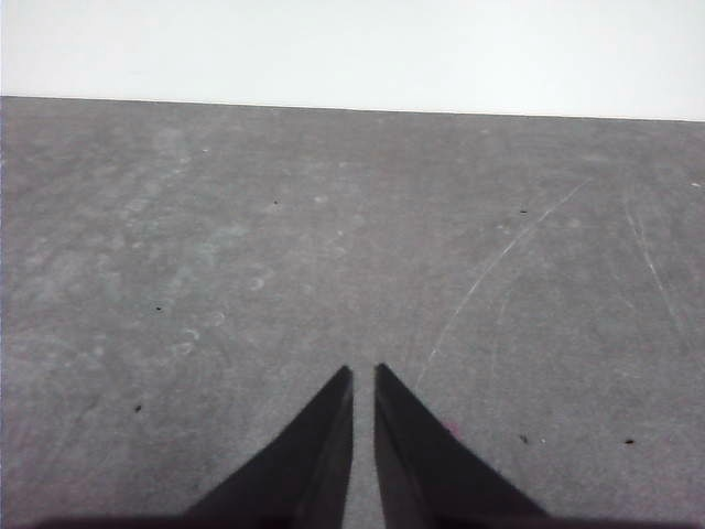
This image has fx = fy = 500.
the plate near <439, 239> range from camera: not in this picture
the long pale scratch near <477, 283> depth estimate: 359 millimetres
